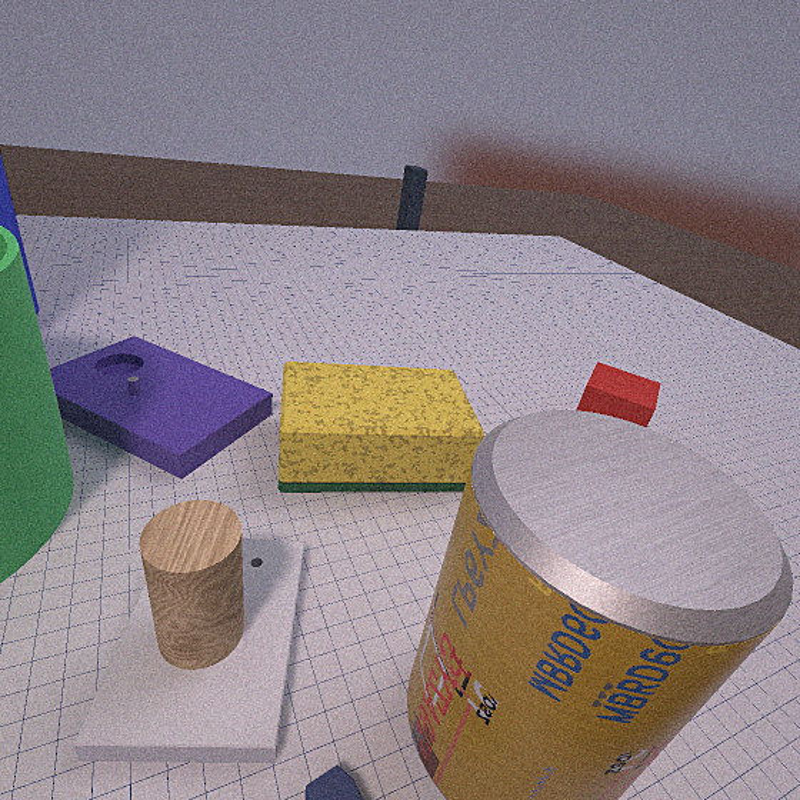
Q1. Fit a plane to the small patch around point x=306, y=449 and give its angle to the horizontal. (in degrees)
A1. 90°

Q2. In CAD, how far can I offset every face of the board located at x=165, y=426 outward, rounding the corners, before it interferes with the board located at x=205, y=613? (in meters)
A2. 0.04 meters

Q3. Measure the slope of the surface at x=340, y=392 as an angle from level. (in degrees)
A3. 0°

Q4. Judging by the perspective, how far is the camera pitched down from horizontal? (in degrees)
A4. 32°

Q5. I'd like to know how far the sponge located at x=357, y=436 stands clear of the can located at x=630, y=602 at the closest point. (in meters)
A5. 0.08 meters

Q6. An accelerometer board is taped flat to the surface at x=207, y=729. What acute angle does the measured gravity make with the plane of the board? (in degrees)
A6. 90°

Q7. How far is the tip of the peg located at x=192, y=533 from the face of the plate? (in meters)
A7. 0.05 meters

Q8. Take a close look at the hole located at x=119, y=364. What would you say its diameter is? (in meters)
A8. 0.03 meters

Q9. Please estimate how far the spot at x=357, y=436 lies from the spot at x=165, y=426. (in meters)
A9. 0.10 meters

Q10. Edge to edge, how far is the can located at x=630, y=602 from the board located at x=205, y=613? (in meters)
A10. 0.04 meters

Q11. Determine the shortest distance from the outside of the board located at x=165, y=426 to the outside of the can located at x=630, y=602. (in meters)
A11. 0.14 meters

